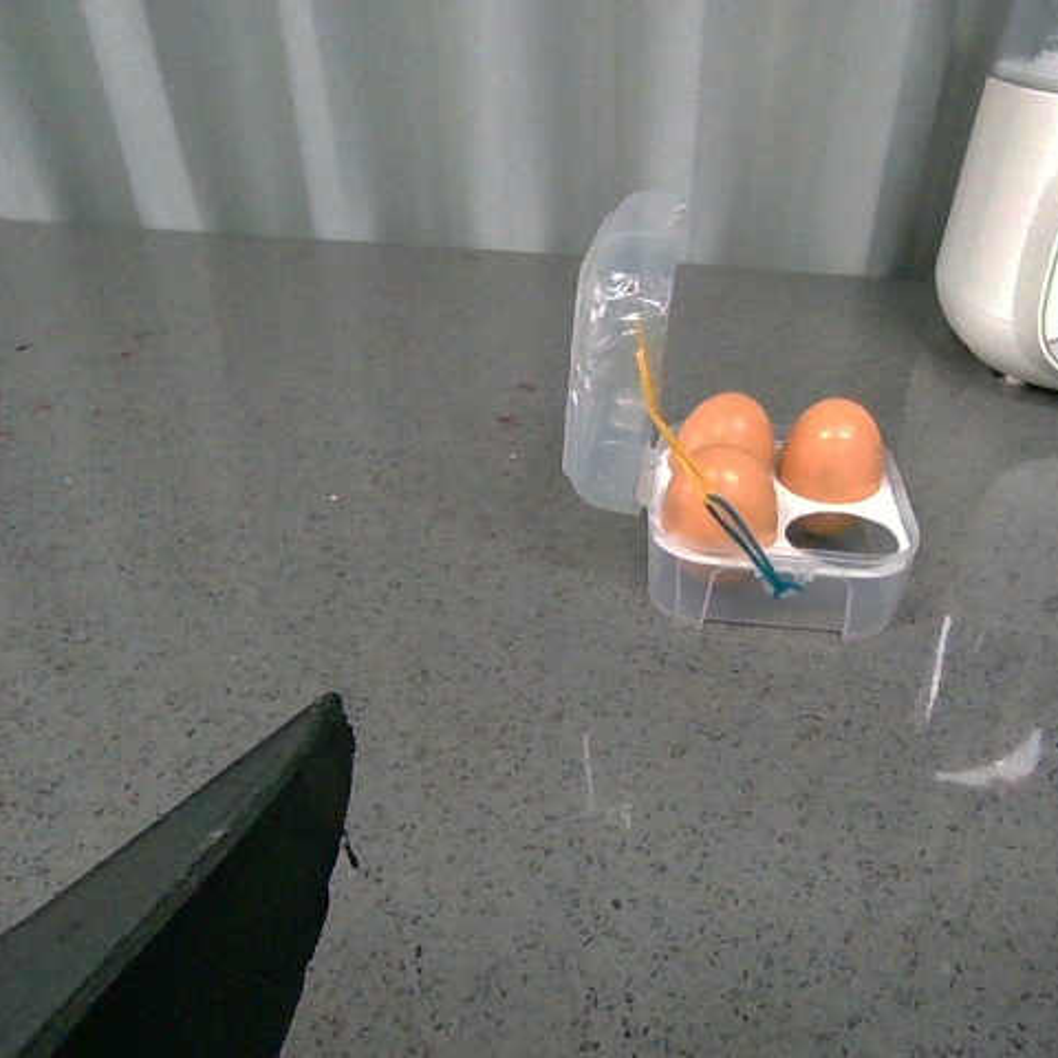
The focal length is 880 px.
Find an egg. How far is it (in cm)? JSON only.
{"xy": [728, 417], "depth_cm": 35.2}
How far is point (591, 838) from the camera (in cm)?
25.1
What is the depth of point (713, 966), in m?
0.220
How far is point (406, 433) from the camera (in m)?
0.458
